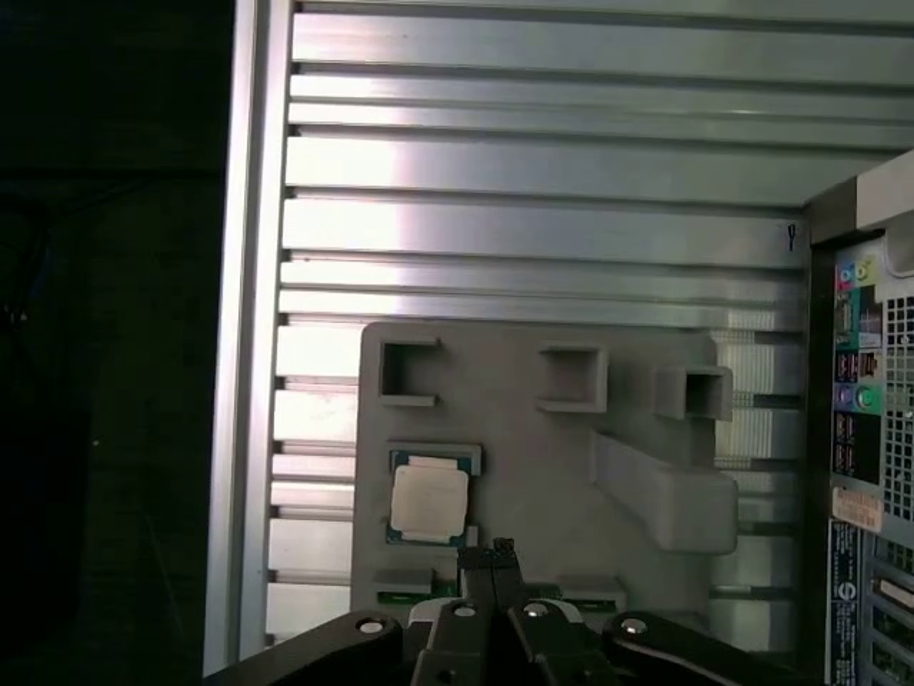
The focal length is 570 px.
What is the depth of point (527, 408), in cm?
34.5
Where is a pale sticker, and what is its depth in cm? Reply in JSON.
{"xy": [854, 508], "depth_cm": 31.1}
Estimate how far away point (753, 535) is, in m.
0.349
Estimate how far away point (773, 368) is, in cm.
35.2
